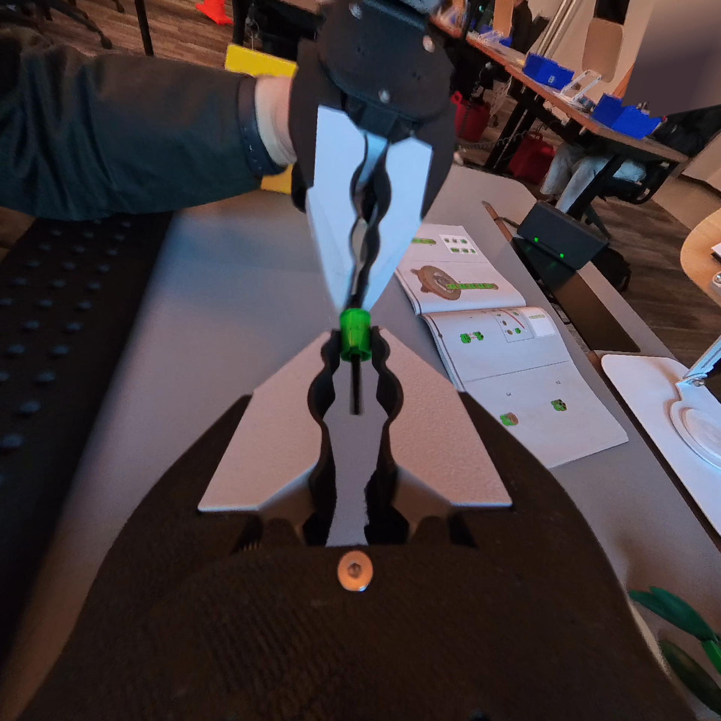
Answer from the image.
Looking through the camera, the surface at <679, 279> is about 101.3 inches away.
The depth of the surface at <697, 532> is 10.8 inches.
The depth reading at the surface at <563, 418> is 12.4 inches.
